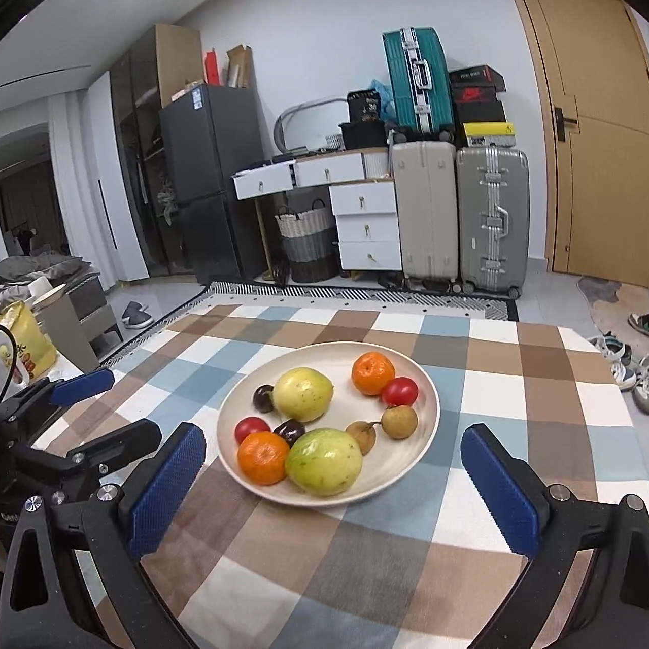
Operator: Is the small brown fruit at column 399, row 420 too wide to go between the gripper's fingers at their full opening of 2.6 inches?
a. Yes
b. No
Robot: b
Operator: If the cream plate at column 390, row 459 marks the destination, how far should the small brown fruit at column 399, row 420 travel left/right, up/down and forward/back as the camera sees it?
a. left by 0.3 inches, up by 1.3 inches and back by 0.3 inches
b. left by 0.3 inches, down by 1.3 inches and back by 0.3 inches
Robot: b
